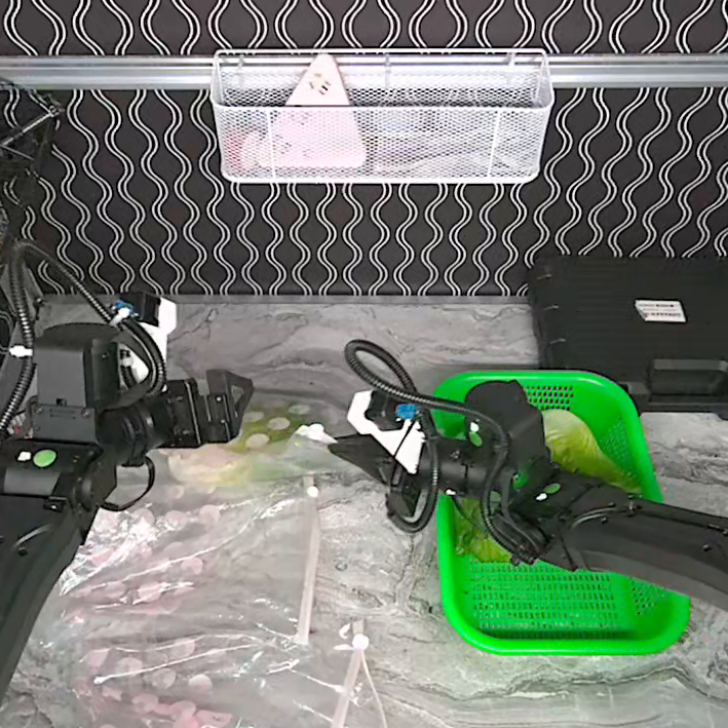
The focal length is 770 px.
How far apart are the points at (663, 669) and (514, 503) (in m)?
0.347
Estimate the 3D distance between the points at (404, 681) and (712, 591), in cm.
42.7
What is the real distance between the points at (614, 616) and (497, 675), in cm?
16.1
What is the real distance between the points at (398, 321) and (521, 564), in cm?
59.6
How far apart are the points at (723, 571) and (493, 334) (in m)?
0.709
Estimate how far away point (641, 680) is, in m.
0.864
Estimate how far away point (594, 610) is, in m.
0.904
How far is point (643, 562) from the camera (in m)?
0.595
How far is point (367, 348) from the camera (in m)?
0.669
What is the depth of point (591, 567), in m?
0.635
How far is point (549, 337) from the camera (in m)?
1.102
